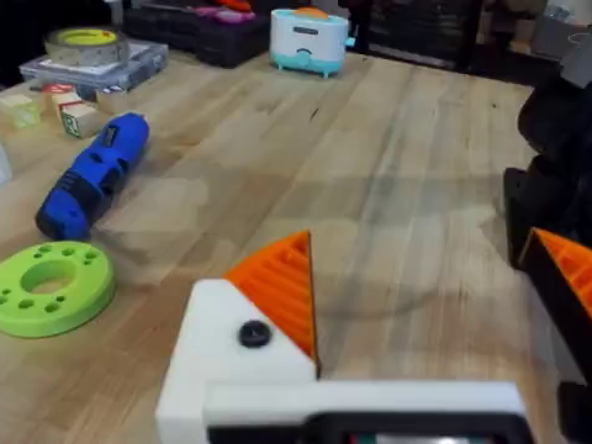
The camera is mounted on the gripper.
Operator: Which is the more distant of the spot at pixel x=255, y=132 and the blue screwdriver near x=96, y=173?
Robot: spot at pixel x=255, y=132
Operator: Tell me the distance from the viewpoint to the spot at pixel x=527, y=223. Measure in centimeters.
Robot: 46.3
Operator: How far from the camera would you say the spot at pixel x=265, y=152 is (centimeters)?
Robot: 57.3
